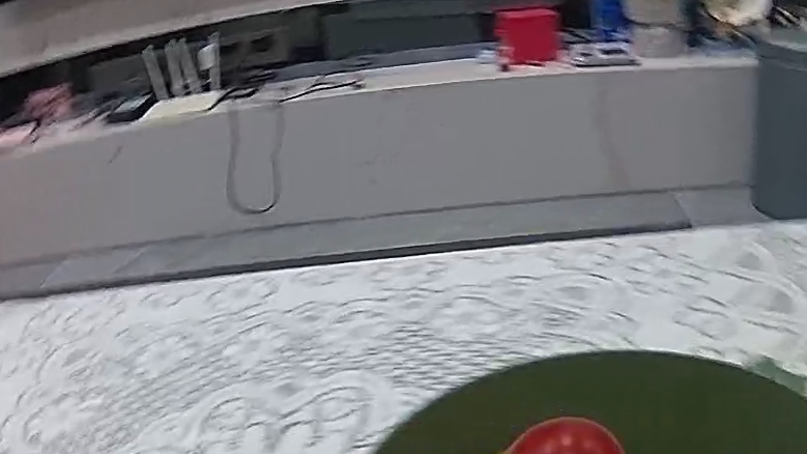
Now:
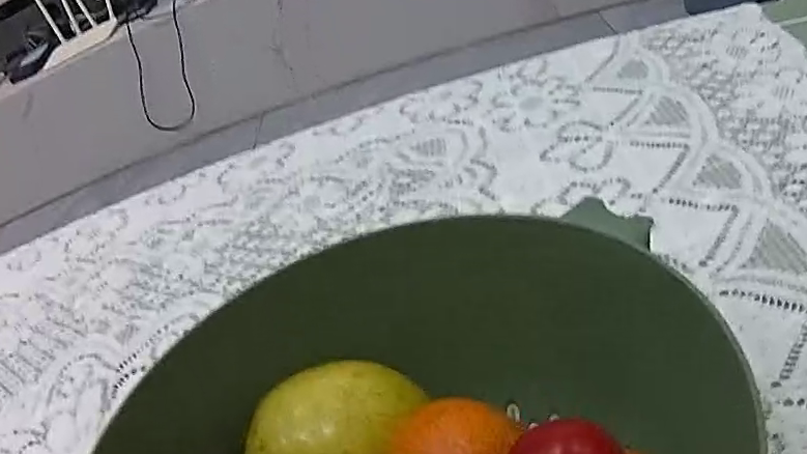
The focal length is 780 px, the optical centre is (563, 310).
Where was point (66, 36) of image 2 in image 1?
[167, 95]
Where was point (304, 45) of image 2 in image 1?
[393, 164]
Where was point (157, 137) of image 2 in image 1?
[234, 216]
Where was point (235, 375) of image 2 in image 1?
[464, 438]
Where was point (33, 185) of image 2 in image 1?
[102, 227]
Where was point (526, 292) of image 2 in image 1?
[703, 417]
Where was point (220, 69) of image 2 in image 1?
[308, 168]
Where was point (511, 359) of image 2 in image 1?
out of view
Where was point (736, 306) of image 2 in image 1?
out of view
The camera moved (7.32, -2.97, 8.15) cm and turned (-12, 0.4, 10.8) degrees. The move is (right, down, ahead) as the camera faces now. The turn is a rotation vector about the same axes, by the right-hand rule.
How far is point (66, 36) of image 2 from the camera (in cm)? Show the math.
Same point in image 1: (167, 95)
Lens distortion: too large to triangulate
Estimated depth ≈ 156.8 cm
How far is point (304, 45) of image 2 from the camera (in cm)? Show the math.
Same point in image 1: (393, 164)
Lens distortion: too large to triangulate
Estimated depth ≈ 158.2 cm
